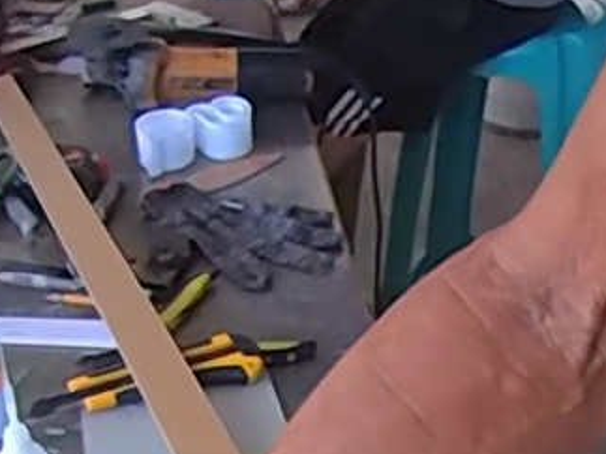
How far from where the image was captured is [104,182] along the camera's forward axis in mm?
1048

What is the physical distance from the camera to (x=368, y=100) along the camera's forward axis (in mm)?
1558

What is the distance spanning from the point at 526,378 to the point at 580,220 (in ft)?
0.18

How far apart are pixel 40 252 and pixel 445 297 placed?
0.63 meters

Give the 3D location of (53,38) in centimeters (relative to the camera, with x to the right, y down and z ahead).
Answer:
(-32.6, -24.7, 142.8)

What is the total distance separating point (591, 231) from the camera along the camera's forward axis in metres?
0.36

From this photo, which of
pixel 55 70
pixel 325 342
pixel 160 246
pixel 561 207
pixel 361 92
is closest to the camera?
pixel 561 207

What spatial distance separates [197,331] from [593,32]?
0.96 meters

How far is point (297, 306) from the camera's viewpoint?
0.89 metres

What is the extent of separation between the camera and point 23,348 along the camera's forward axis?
2.738ft

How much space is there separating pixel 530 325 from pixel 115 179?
734mm

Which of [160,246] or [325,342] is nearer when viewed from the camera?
[325,342]

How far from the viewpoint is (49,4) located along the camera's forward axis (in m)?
1.51

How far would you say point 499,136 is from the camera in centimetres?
283.5

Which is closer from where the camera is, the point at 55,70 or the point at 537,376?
the point at 537,376

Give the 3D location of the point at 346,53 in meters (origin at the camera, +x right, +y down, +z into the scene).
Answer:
(0.058, -0.237, 1.532)

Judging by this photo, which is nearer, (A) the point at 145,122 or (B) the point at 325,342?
(B) the point at 325,342

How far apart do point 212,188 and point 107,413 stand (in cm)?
35.5

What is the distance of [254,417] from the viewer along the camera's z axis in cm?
78.5

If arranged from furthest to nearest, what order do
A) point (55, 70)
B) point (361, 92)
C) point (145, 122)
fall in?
point (361, 92), point (55, 70), point (145, 122)

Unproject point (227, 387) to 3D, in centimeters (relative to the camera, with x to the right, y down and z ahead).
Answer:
(-5.3, 11.4, 78.2)

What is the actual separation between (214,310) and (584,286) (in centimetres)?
53.9

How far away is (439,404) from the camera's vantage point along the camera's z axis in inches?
14.52
